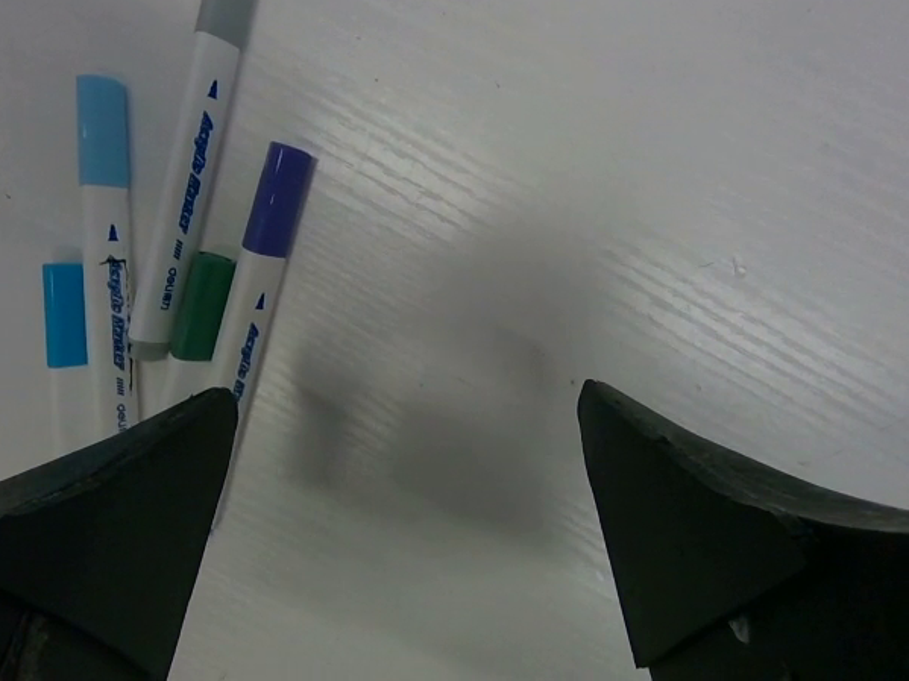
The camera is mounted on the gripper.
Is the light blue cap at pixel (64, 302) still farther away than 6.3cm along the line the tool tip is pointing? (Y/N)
N
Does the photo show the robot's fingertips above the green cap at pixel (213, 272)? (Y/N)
N
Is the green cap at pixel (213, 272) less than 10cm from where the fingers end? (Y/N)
Y
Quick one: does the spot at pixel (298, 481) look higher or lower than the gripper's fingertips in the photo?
lower
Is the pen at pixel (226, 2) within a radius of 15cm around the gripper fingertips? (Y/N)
Y
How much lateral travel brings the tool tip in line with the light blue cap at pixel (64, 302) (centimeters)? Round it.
10cm left
